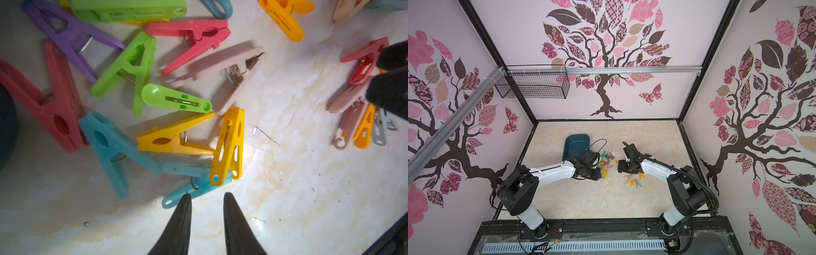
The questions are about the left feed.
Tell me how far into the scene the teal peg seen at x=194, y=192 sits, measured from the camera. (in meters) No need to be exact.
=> About 0.11 meters.
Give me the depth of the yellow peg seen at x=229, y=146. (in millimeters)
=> About 103 millimeters.
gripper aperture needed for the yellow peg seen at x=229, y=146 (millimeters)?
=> About 22 millimeters.
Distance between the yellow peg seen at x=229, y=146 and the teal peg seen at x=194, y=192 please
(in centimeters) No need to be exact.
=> About 5 centimeters.
